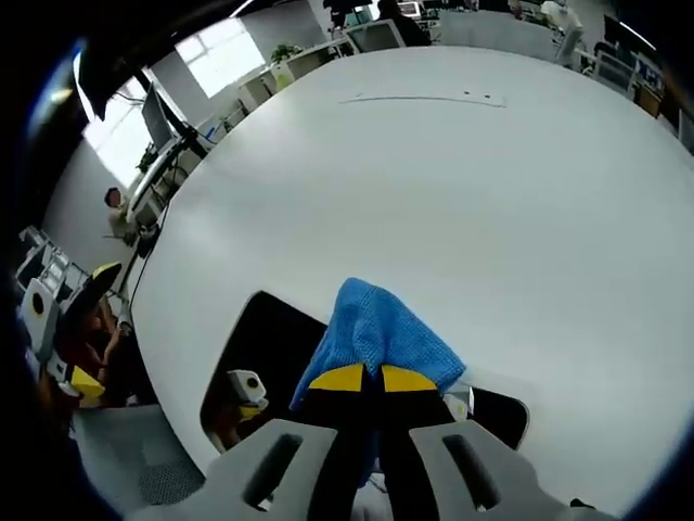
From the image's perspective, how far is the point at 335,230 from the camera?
198 mm

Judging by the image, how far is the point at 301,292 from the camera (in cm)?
17.7

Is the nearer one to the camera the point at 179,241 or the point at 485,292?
the point at 485,292

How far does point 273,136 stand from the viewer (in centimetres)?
37.8

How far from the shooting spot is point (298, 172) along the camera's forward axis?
10.54 inches

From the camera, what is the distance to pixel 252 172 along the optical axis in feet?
1.061

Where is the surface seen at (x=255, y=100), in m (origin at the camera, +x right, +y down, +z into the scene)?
(-1.920, -3.046, 3.117)

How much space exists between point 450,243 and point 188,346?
0.939ft

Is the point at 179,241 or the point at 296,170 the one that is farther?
the point at 179,241

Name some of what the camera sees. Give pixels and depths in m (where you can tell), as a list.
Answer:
- blue cleaning cloth (374, 326): 0.113 m
- white table (455, 195): 0.176 m
- mirror (266, 331)

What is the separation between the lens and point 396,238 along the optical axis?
0.572 feet

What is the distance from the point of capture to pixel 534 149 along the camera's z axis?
6.88 inches

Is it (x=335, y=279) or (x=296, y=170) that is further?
(x=296, y=170)

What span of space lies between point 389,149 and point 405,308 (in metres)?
0.193

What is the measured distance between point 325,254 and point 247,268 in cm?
9.0

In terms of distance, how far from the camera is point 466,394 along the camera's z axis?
0.101 metres

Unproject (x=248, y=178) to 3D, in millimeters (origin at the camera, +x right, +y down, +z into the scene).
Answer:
(-175, -136, 316)

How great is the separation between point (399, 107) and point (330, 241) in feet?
0.825
